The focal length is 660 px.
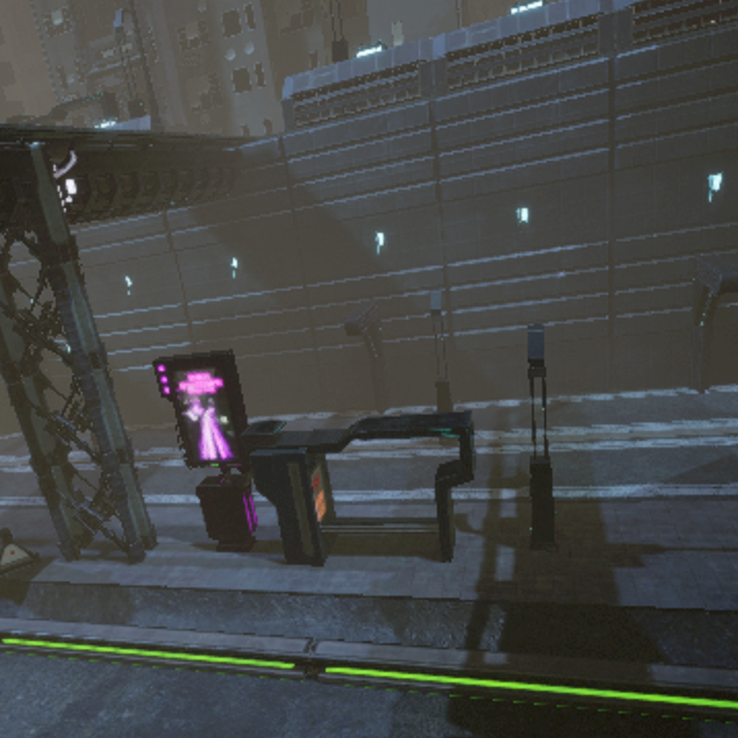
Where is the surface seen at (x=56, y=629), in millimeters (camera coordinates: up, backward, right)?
(-7265, -16479, -8705)

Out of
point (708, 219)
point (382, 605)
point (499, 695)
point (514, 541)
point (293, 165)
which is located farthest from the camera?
point (293, 165)

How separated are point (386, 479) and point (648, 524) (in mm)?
8140

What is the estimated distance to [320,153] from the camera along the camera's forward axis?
2811cm

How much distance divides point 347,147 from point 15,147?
14.5m

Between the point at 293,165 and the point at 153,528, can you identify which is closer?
the point at 153,528

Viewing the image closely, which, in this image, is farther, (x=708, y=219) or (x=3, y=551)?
(x=708, y=219)

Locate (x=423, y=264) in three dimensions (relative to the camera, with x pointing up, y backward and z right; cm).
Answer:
(408, -2890, 198)

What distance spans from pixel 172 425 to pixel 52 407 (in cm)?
714

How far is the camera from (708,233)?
26418 mm

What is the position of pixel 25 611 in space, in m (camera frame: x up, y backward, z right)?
(-7.49, -18.23, -10.63)

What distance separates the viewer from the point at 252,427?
59.2 feet

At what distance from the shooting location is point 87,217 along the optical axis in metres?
19.6

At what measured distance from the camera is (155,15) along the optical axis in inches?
1592

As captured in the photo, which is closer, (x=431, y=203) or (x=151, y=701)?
(x=151, y=701)

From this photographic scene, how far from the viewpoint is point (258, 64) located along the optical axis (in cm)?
4161

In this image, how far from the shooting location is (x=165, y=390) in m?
18.1

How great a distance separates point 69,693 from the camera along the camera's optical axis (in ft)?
48.9

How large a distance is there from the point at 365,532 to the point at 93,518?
8372mm

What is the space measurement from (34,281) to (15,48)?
60954 mm

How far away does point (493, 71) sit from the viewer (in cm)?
2686

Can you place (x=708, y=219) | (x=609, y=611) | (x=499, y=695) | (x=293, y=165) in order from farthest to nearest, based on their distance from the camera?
(x=293, y=165), (x=708, y=219), (x=609, y=611), (x=499, y=695)

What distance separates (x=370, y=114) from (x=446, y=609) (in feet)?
64.7
